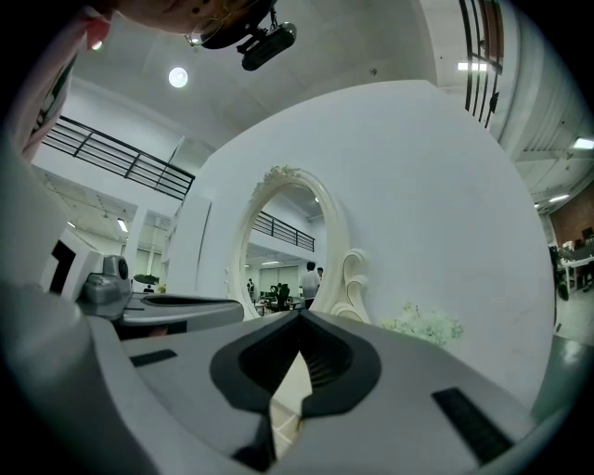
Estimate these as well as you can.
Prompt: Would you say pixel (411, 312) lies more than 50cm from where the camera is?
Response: No

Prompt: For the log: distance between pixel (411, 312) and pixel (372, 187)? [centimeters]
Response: About 34cm

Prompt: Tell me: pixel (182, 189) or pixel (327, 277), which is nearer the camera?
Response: Pixel (327, 277)

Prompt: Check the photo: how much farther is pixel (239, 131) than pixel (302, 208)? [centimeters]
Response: About 324cm

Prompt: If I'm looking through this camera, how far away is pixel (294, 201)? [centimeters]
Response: About 56cm

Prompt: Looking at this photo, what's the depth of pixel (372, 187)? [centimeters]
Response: About 37cm

